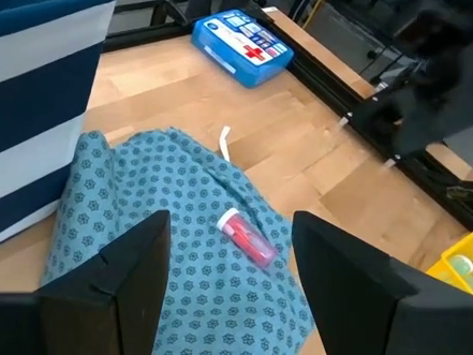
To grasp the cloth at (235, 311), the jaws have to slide right.
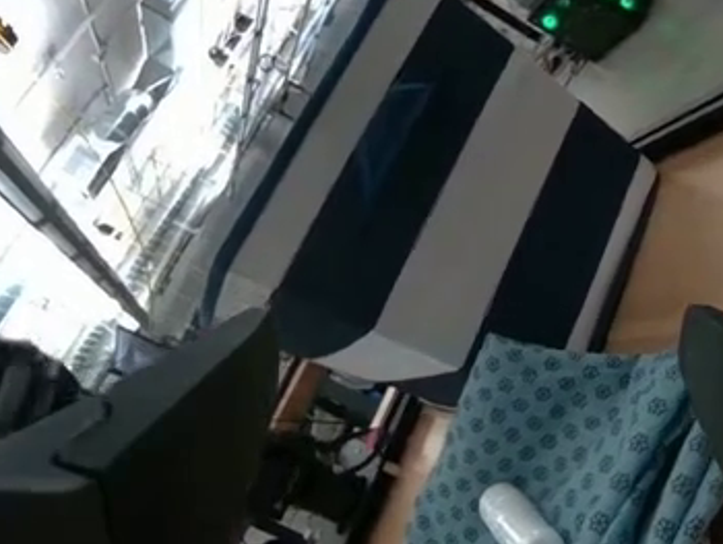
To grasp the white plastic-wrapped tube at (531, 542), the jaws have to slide right.
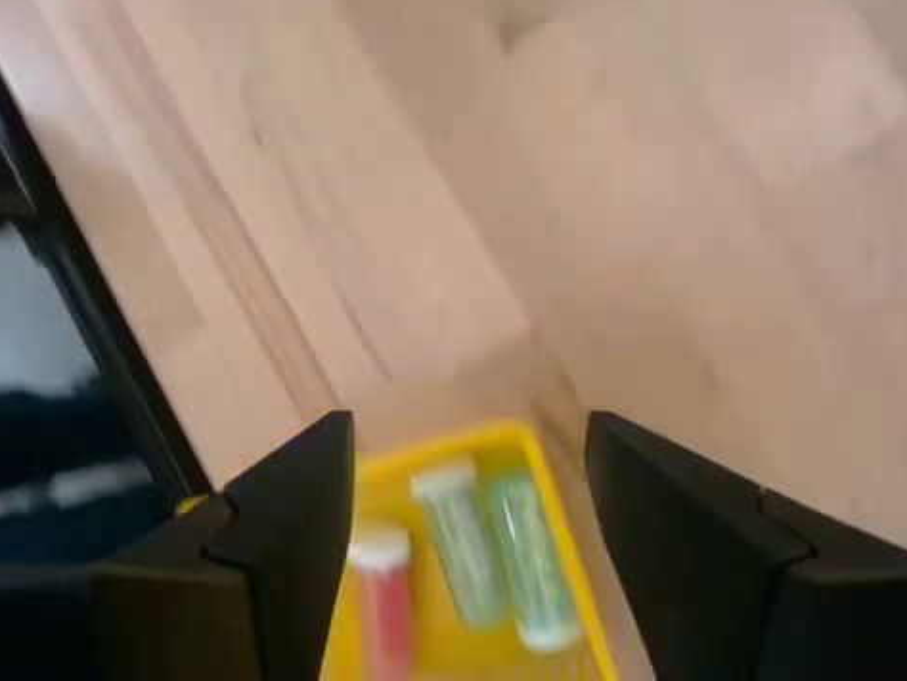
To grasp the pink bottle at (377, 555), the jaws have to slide left.
